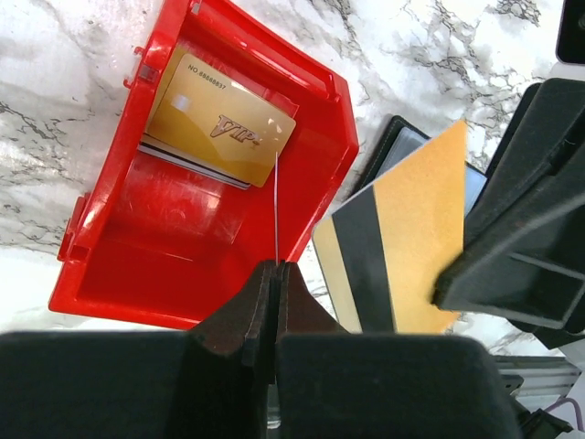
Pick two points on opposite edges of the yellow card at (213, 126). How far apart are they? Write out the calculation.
Real size ≈ 5.6 cm
Opposite edges: (196, 160), (237, 83)
Apparent size = sqrt((237 - 196)^2 + (160 - 83)^2) = 87 px
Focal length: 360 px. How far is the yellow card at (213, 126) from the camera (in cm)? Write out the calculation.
Distance from the camera = focal length * real size / apparent size = 360 * 5.6 / 87 = 23.2 cm
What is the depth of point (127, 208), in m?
0.245
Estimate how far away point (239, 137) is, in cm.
24.1
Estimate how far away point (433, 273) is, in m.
0.120
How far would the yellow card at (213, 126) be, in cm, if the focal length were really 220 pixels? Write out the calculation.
Distance from the camera = focal length * real size / apparent size = 220 * 5.6 / 87 = 14.2 cm
